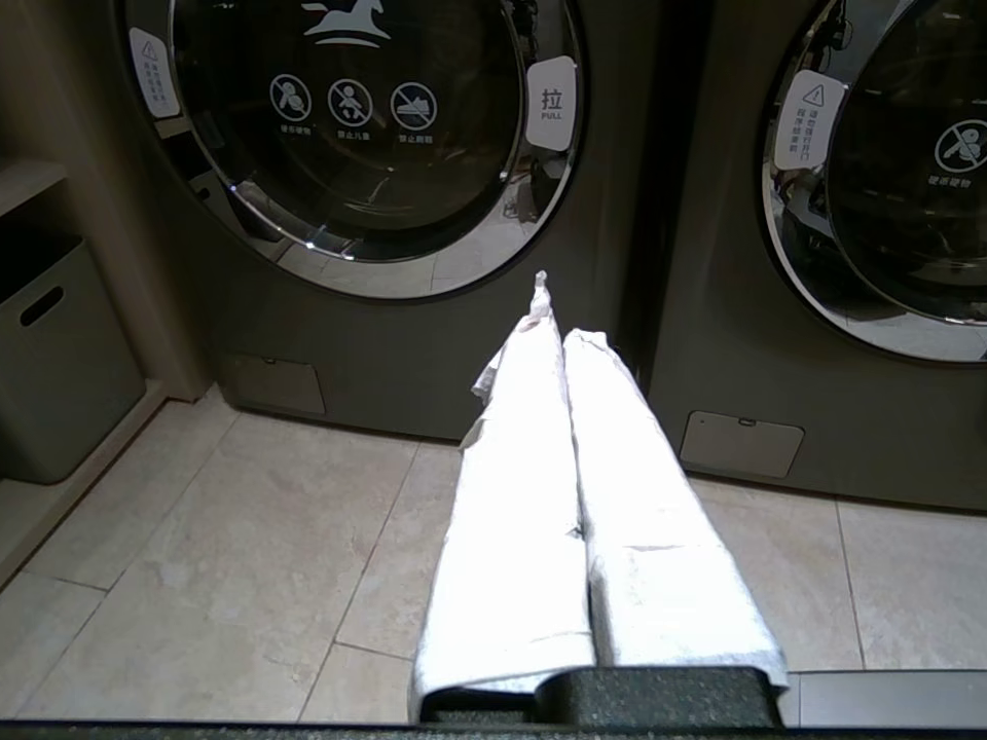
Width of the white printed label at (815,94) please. 5.4cm
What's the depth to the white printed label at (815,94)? 67.4cm
